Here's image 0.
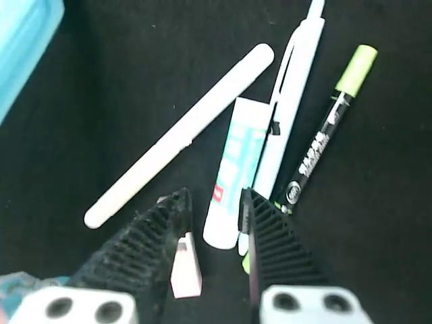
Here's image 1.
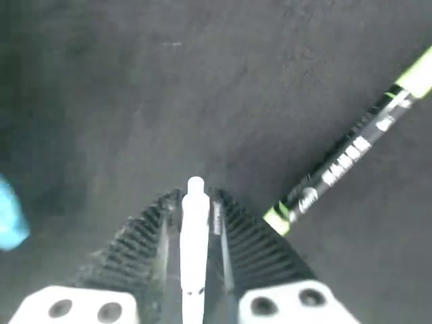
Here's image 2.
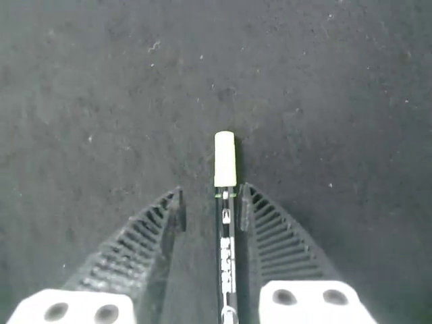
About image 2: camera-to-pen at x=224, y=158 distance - 0.146 meters
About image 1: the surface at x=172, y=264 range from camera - 0.166 meters
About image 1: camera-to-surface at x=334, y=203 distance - 0.149 meters
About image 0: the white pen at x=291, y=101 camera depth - 0.167 meters
